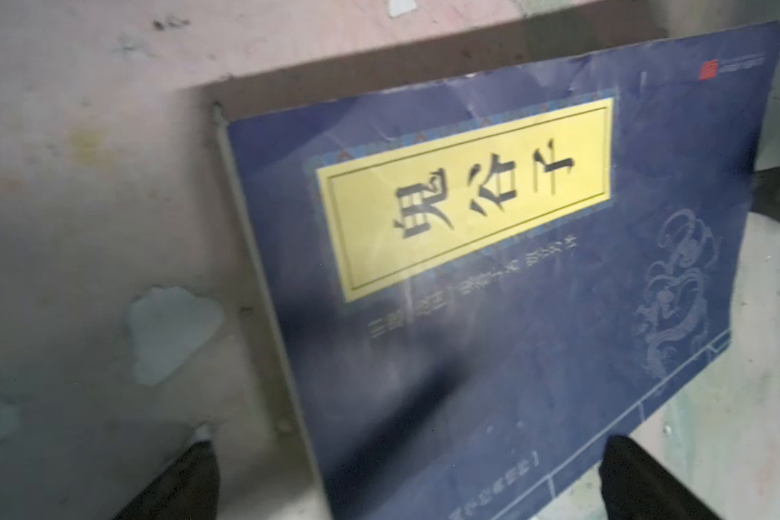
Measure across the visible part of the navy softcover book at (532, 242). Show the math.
Actual size ≈ 12.5 cm
Opposite edges: (500, 70), (577, 477)
Size in pixels = √((577 - 500)² + (477 - 70)²) = 414 px
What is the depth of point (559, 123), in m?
0.11
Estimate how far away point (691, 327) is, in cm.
16.3
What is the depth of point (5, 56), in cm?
8.0
